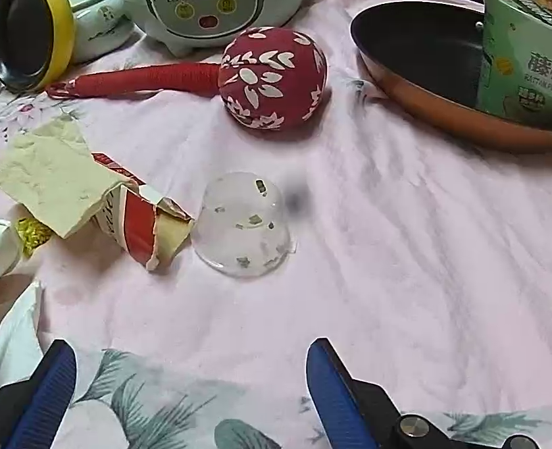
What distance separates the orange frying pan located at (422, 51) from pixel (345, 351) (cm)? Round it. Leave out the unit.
35
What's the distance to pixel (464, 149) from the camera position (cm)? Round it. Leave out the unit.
29
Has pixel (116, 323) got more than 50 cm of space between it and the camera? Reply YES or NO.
NO
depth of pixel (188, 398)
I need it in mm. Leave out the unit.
170
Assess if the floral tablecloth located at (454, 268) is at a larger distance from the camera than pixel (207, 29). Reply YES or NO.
NO
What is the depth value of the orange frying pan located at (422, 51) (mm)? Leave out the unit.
394
